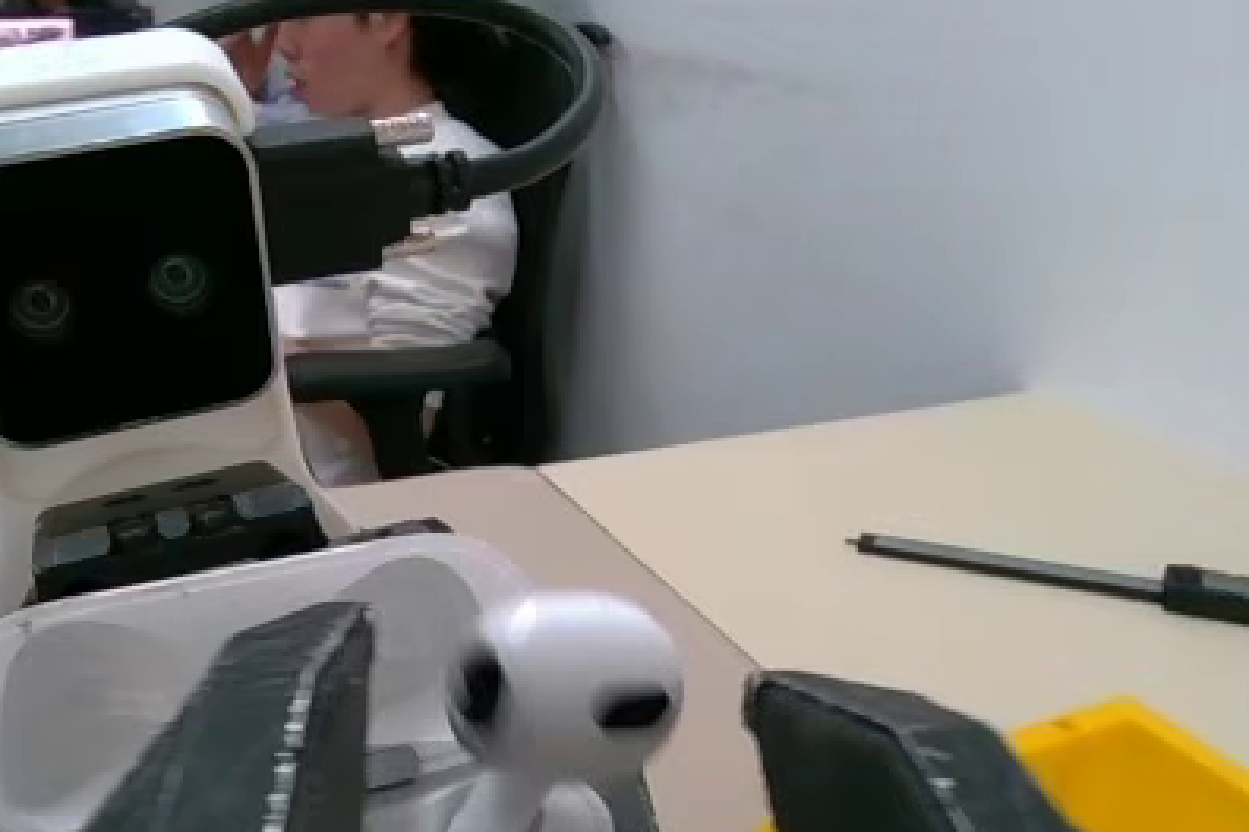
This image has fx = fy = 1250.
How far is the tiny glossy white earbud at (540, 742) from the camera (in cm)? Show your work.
True size ≈ 1.7 cm
Opposite edges: (460, 735), (655, 752)
Size in pixels = √((655 - 460)² + (752 - 735)²) = 196 px
Depth = focal length × true size / size in pixels = 1250 × 1.7 / 196 = 10.8 cm
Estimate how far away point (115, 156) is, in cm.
14.1
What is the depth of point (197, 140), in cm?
14.4
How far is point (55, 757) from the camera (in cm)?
11.0
